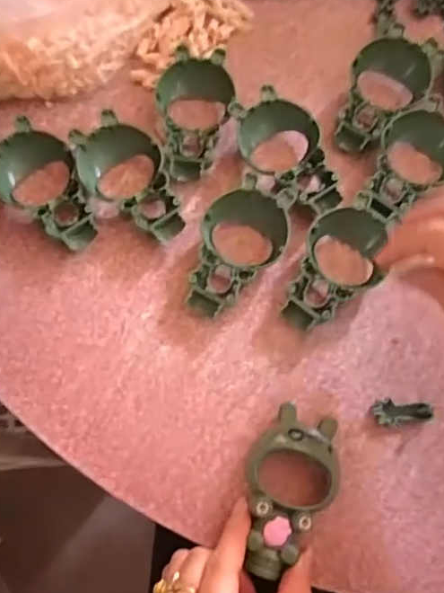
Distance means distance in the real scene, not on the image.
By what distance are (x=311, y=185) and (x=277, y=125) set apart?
0.171 feet

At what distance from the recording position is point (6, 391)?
0.35 metres

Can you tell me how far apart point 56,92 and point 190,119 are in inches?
4.21

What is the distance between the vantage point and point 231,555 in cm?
29.9

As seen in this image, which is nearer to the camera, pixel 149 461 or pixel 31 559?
pixel 149 461

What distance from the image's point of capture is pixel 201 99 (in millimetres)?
429

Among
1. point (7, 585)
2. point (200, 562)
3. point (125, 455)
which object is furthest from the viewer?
point (7, 585)

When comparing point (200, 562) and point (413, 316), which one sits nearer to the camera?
point (200, 562)

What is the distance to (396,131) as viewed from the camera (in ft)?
1.32

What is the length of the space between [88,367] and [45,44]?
0.24m

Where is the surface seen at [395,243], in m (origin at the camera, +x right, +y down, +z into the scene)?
(0.104, -0.031, 0.322)

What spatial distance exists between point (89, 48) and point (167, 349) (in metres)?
0.24

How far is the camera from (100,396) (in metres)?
0.35

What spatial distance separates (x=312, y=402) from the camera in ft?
1.17

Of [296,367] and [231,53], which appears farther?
[231,53]

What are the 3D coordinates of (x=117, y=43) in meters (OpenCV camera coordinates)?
(-0.081, -0.195, 0.427)

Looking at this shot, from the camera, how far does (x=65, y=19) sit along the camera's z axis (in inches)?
16.27

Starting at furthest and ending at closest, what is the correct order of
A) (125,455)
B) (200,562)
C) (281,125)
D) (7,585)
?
(7,585), (281,125), (125,455), (200,562)

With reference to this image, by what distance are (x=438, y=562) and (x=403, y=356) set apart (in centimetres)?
13.4

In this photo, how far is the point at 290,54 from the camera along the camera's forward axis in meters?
0.45

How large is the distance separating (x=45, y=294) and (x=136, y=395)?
0.325ft

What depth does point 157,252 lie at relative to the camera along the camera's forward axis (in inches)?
15.39

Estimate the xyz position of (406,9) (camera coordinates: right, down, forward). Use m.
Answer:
(0.155, -0.240, 0.461)
